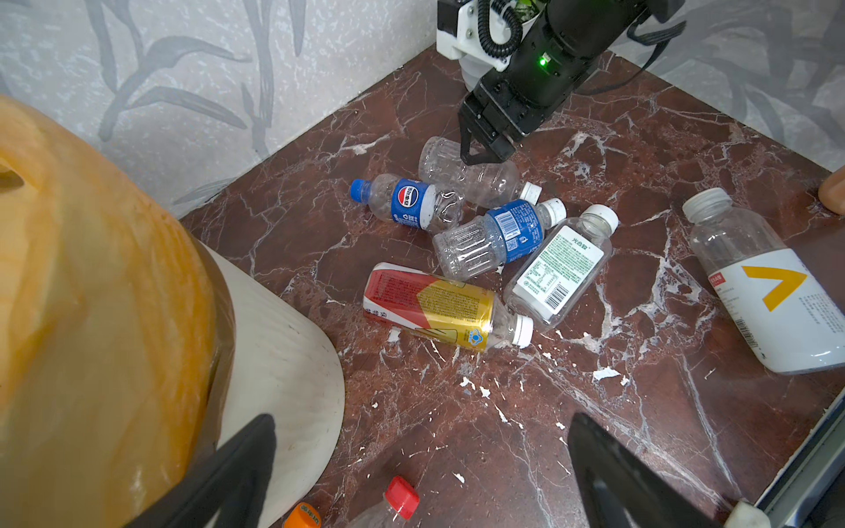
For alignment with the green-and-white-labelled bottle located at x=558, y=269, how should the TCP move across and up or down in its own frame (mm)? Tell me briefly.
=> Move 160 mm right and 70 mm down.
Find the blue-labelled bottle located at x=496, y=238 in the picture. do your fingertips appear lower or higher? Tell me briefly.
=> In the picture, the fingertips appear lower than the blue-labelled bottle located at x=496, y=238.
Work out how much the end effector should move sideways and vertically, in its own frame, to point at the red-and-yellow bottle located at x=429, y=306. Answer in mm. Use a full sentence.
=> It's 12 mm right and 90 mm down in the gripper's frame.
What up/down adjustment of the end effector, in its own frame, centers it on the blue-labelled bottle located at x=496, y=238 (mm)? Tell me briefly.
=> It's 41 mm down in the gripper's frame.
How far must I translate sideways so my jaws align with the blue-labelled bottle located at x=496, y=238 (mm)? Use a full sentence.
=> The side-to-side move that centers the gripper on the blue-labelled bottle located at x=496, y=238 is 91 mm right.
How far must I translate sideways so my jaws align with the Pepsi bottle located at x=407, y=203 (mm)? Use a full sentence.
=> The side-to-side move that centers the gripper on the Pepsi bottle located at x=407, y=203 is 12 mm left.
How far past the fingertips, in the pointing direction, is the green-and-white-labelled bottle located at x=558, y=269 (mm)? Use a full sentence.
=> For the fingertips to be even with the green-and-white-labelled bottle located at x=558, y=269, the arm must advance 234 mm.
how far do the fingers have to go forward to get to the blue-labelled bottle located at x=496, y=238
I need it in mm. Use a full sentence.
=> The forward distance from the fingertips along the approach axis to the blue-labelled bottle located at x=496, y=238 is 253 mm.
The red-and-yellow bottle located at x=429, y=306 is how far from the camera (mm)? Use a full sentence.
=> The red-and-yellow bottle located at x=429, y=306 appears at a camera distance of 311 mm.
